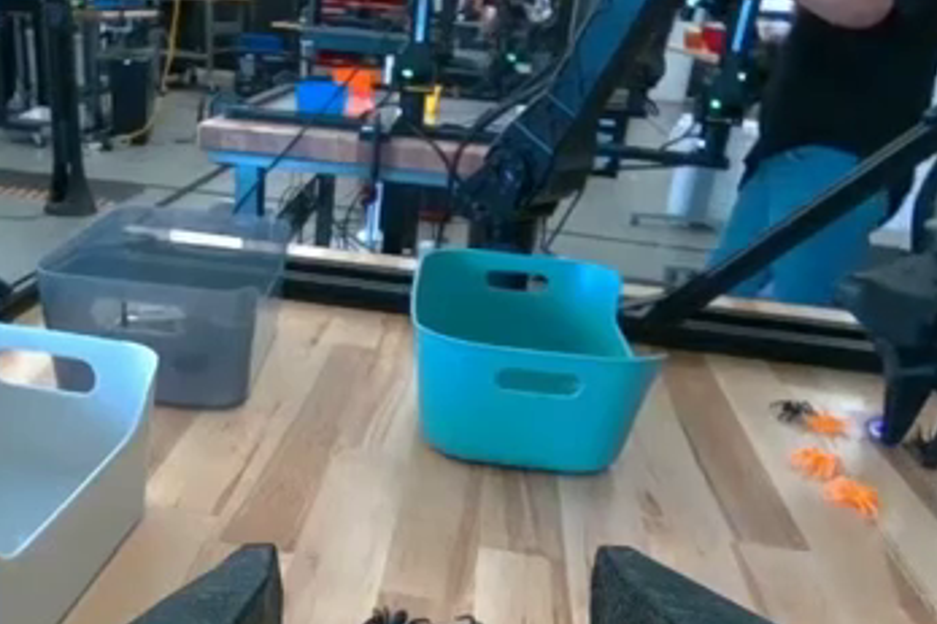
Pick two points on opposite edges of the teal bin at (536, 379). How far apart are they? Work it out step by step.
Actual size ≈ 12.9 cm
Edges: (418, 350), (654, 375)
Apparent size = √((654 − 418)² + (375 − 350)²) = 237 px
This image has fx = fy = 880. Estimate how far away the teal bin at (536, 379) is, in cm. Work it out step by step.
Depth = focal length × actual size ÷ apparent size = 880 × 12.9 ÷ 237 = 47.9 cm
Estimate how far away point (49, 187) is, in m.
4.593
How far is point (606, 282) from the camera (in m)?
0.632
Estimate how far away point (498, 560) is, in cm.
43.1
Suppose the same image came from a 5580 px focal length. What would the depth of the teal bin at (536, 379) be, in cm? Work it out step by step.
Depth = focal length × actual size ÷ apparent size = 5580 × 12.9 ÷ 237 = 303.7 cm
